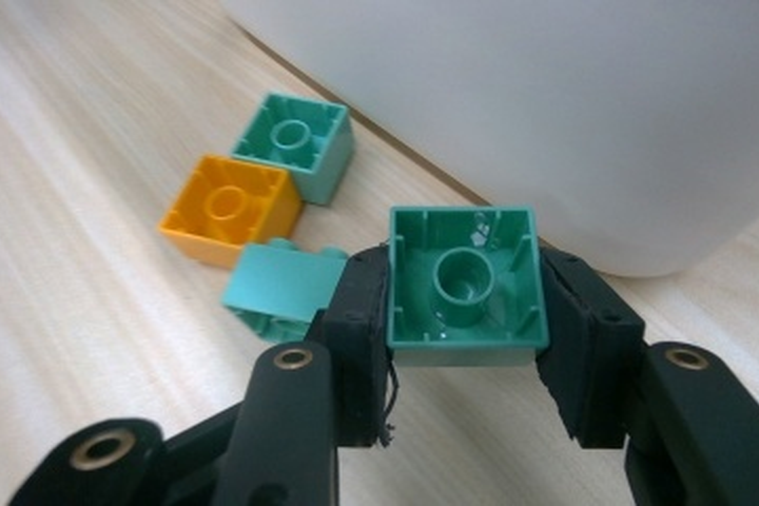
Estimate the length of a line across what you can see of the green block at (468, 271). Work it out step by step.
Actual span ≈ 3.3 cm
Endpoints: (468, 207), (468, 363)
Apparent span = 363 - 207 = 156 px
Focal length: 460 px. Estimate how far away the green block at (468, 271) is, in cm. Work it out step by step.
Depth = focal length * actual span / apparent span = 460 * 3.3 / 156 = 9.7 cm
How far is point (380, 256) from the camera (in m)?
0.10
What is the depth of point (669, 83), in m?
0.08
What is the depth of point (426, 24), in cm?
11.3
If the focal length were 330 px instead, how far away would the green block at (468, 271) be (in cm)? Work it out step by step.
Depth = focal length * actual span / apparent span = 330 * 3.3 / 156 = 7.0 cm
